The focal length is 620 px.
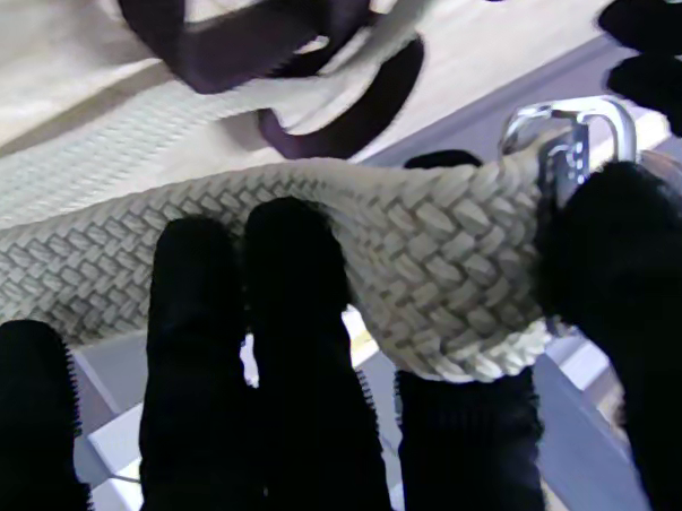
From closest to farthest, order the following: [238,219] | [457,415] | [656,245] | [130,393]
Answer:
[656,245] < [457,415] < [238,219] < [130,393]

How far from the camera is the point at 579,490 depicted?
0.480 metres

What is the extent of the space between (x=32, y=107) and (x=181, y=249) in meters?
0.136

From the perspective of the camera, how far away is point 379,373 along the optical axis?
0.488 metres

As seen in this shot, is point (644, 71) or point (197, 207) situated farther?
point (644, 71)

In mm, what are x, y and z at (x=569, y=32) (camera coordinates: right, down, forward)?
(243, -238, 676)

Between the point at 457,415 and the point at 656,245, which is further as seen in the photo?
the point at 457,415

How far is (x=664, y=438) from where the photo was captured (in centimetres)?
6.4

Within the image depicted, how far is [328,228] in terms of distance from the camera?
11.3 cm

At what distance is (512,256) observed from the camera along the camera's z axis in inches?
3.49

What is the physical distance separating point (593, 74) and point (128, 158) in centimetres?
65.8

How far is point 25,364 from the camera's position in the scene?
0.368 ft

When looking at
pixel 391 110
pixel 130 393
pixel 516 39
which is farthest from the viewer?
pixel 516 39

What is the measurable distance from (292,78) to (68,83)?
0.295ft

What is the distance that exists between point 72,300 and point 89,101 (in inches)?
5.04

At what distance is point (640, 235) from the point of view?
0.078 metres

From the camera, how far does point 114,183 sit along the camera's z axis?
0.992 ft

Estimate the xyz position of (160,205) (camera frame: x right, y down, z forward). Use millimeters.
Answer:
(-40, -11, 135)

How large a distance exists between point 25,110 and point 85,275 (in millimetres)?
113

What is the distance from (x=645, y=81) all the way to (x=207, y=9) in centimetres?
16.5

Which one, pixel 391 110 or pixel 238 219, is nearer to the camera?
pixel 238 219

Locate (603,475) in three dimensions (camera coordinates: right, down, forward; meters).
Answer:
(0.207, 0.175, 0.491)

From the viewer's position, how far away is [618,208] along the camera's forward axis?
8.3 centimetres
